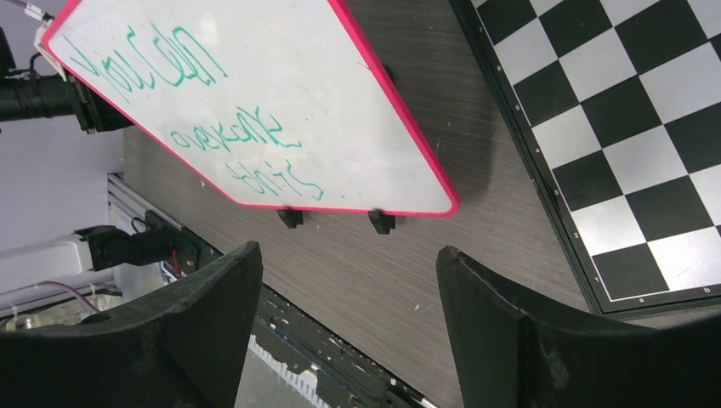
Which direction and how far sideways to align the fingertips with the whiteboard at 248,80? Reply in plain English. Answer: That's 7.6 cm to the left.
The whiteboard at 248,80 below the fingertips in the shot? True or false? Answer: False.
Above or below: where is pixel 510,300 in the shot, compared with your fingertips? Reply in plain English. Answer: Pixel 510,300 appears below the fingertips in the shot.
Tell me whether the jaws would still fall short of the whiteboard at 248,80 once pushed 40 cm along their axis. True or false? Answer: false
